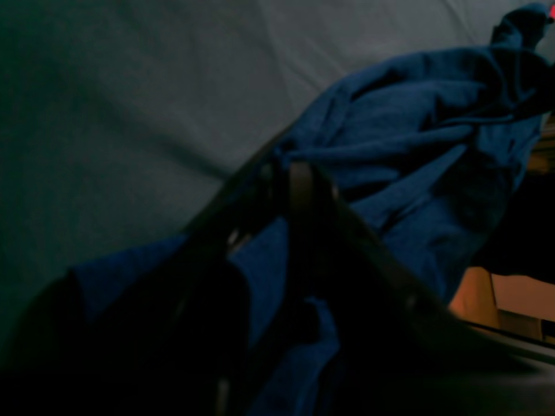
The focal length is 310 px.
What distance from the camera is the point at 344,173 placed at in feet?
0.524

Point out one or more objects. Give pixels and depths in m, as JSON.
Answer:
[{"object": "table", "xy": [90, 86], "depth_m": 0.107}]

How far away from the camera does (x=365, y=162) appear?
6.56 inches

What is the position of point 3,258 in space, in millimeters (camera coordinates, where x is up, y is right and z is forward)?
(-15, -80, 94)

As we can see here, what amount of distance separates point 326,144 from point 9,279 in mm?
131

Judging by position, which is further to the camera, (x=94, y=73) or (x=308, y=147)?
(x=308, y=147)

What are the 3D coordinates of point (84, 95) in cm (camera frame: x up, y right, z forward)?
(3.7, -6.3, 10.6)

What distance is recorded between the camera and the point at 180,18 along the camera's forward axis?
0.412 feet

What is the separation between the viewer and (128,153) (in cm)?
11.5

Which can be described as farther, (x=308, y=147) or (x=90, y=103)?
(x=308, y=147)

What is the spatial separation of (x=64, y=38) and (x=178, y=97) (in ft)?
0.126

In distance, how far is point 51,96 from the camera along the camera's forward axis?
0.101 meters

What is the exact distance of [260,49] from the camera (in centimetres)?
14.9

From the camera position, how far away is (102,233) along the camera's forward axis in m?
0.110

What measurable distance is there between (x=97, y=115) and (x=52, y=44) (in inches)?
0.93

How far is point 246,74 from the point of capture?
0.145 meters

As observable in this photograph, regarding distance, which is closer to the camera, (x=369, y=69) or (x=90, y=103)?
(x=90, y=103)

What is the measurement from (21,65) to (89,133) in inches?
0.99
